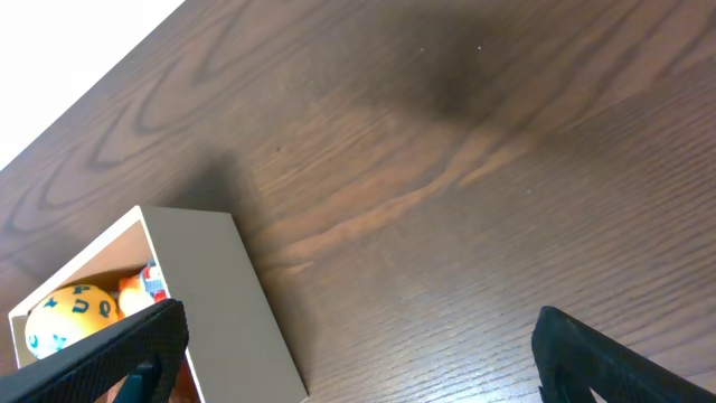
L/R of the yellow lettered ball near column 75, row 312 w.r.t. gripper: left
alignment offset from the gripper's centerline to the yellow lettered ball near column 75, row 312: 23.0 cm left and 13.6 cm down
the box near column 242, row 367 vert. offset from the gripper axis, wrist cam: 14.9 cm down
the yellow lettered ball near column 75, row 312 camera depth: 29.5 cm
